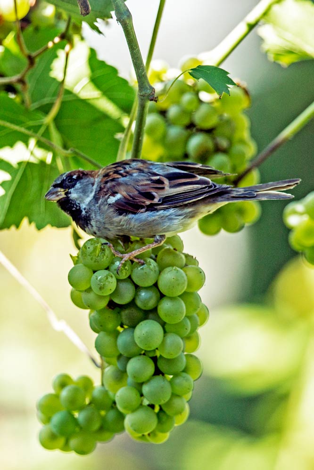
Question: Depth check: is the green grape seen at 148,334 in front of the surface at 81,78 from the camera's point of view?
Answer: Yes.

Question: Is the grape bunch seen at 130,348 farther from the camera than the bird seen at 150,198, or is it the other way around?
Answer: The bird.

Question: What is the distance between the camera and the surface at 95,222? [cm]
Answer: Approximately 51.5cm.

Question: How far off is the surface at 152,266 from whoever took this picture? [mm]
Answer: Approximately 433mm.

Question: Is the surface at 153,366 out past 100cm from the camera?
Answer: No.

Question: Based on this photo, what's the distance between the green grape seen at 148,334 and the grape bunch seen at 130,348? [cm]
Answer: Approximately 1.6cm.

